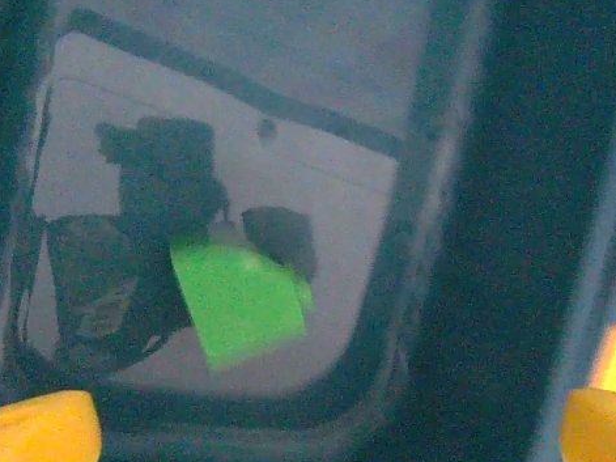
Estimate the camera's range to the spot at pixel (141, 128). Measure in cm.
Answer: 15.7 centimeters
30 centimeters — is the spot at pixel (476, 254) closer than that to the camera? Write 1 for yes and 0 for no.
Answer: 1
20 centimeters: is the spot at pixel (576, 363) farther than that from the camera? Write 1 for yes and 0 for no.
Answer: 0
